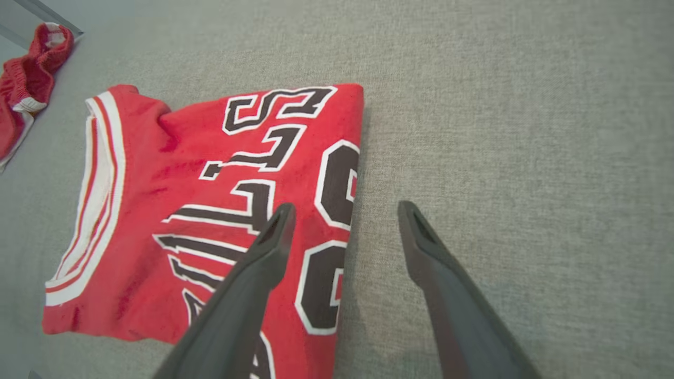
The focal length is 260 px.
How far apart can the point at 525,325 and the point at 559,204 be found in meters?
0.052

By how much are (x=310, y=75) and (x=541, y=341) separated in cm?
18.6

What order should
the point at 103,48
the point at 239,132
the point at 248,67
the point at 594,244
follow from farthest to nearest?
the point at 103,48 > the point at 248,67 > the point at 239,132 > the point at 594,244

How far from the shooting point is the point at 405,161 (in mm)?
135

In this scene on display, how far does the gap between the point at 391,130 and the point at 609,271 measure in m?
0.110

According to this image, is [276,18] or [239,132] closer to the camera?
[239,132]

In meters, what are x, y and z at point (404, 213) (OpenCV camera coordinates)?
(0.026, 0.010, 0.099)

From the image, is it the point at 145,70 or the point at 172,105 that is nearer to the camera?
the point at 172,105

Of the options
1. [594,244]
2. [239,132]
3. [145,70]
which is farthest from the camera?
[145,70]

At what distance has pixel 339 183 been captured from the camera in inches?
4.63

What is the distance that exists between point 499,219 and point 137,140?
21.7 centimetres

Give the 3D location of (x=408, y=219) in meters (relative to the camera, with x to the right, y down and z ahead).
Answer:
(0.027, 0.011, 0.095)

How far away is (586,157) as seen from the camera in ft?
0.357

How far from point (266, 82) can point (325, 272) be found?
147 millimetres

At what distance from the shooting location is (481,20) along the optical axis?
14.6 cm

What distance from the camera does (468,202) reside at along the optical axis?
0.392 feet

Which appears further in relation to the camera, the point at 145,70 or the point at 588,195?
the point at 145,70

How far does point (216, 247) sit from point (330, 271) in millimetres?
57

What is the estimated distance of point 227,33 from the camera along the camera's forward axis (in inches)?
9.18

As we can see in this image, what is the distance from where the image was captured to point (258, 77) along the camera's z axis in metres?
0.196

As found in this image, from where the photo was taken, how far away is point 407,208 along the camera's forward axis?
100 millimetres

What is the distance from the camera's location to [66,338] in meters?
0.202

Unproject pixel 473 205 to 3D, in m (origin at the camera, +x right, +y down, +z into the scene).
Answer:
(0.063, 0.008, 0.119)
